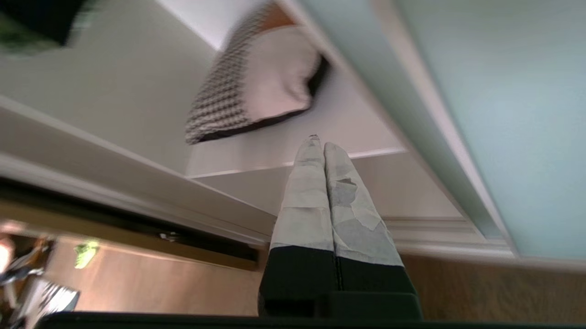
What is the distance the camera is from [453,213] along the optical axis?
80.4cm

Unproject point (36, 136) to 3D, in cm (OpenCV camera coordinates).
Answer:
(-57.2, -6.4, 64.8)

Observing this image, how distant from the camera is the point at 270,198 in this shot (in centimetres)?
115.0

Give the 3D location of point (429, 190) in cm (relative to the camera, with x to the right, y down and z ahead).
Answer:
(39.4, 7.3, 86.1)

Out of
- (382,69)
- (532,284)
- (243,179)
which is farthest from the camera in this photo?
(243,179)

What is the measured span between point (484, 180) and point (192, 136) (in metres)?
0.647

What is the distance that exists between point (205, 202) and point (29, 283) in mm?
3220

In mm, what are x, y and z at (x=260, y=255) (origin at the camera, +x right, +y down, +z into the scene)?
(-144, 381, 1242)

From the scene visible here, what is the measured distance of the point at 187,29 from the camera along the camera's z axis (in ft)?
2.948

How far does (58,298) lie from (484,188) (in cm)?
317.5

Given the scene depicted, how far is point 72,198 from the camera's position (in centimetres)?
81.0

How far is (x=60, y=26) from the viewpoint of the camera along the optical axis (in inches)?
18.64

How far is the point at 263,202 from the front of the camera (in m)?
1.120

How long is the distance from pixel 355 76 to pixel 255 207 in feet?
2.984

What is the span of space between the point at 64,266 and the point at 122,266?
120.4 cm

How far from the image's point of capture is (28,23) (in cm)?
45.7

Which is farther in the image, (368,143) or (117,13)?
(117,13)

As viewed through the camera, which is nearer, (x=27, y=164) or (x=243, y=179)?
(x=27, y=164)

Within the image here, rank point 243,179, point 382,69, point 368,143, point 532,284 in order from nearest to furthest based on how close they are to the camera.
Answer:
point 382,69 → point 368,143 → point 532,284 → point 243,179

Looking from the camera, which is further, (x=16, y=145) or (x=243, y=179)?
(x=243, y=179)

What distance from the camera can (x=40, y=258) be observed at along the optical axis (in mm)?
2929

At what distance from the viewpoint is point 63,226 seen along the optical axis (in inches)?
30.01

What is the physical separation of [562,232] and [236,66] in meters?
0.711
